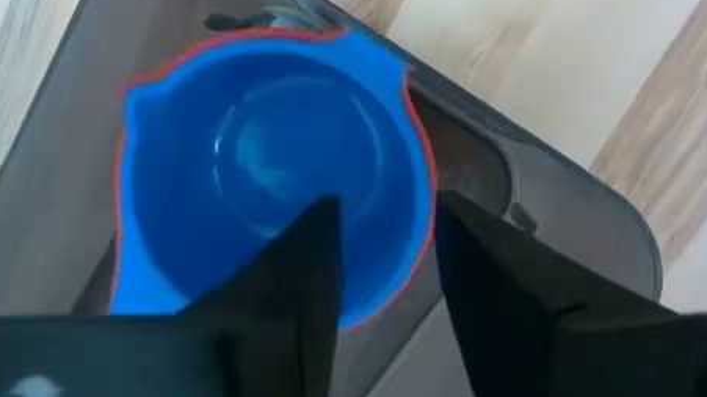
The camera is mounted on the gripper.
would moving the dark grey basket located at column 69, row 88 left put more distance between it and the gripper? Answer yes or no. Yes
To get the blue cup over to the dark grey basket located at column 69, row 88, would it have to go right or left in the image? left
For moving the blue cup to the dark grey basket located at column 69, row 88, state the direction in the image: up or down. up
